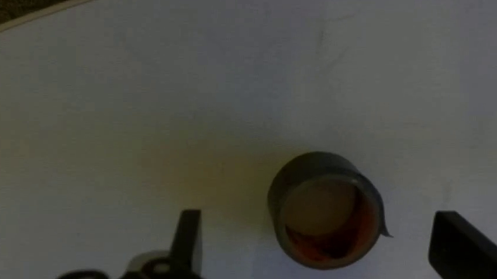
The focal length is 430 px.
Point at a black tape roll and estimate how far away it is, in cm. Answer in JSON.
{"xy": [327, 240], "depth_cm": 20.7}
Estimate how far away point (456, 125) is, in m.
0.200
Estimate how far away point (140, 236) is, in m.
0.209
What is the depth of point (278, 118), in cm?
19.5
